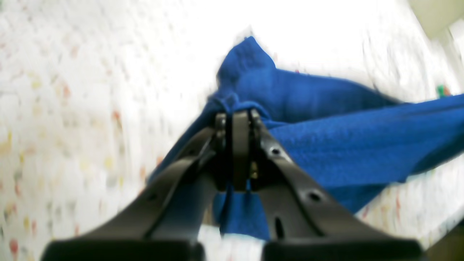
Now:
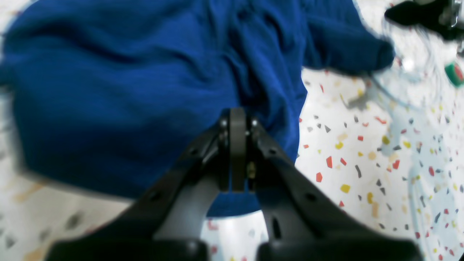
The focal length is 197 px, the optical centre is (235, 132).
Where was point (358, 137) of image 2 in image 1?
hidden
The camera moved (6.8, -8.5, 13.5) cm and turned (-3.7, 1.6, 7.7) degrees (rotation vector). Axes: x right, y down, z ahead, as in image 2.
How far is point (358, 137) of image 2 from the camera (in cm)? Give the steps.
Same point in image 1: hidden, so can't triangulate
Depth ~ 25.0 cm
